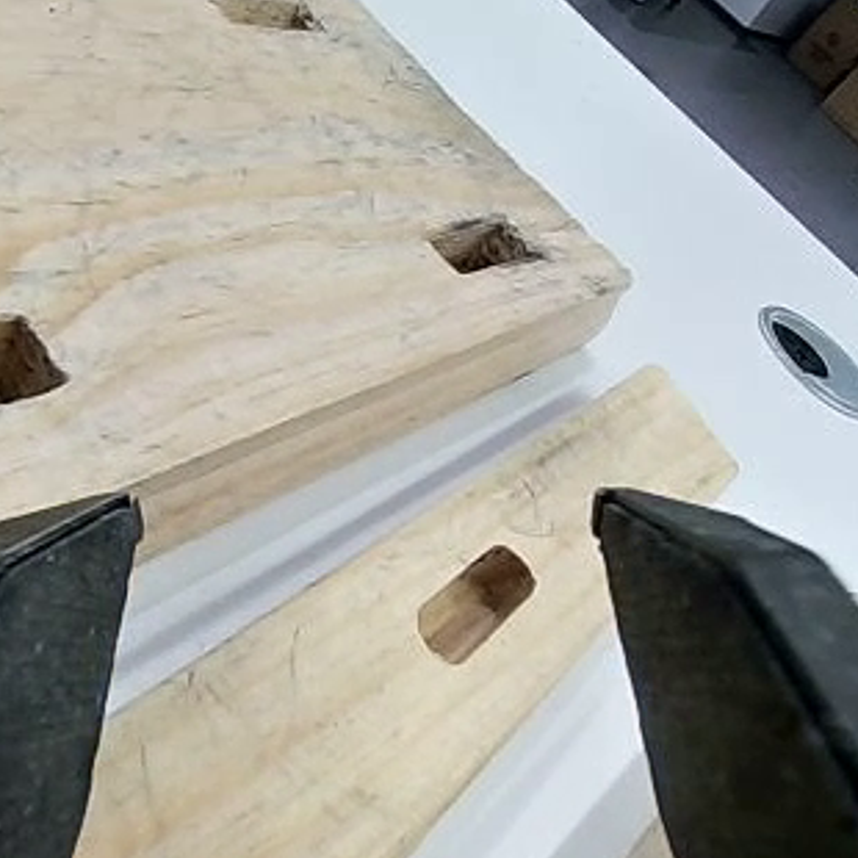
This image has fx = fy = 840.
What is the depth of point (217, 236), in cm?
15.0
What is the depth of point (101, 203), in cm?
14.1
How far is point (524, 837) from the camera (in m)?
0.136
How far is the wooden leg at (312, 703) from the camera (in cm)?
11.3
